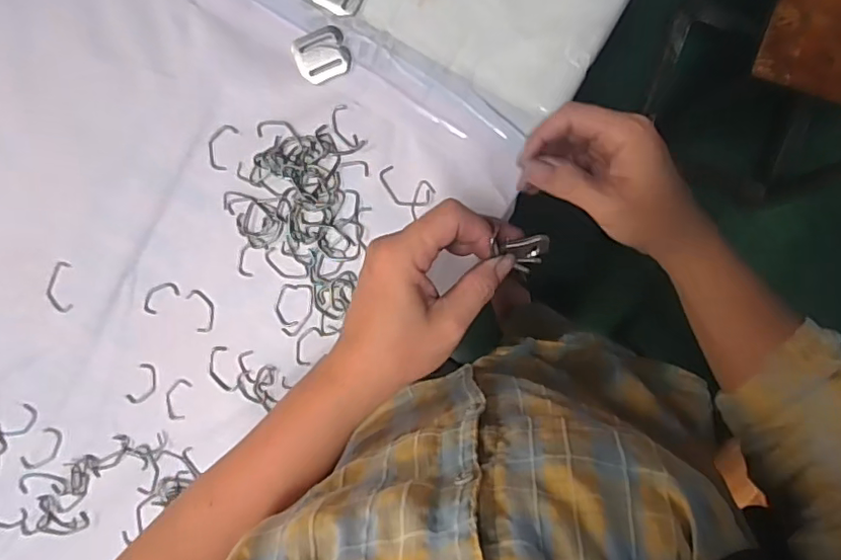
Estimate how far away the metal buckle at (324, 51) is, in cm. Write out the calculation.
Opposite edges: (296, 67), (346, 45)
Physical span ≈ 4.1 cm
Span in pixels = sqrt((346 - 296)^2 + (67 - 45)^2) = 55 px
Focal length ≈ 570 px
Depth = focal length * physical span / span in pixels = 570 * 4.1 / 55 = 42.5 cm
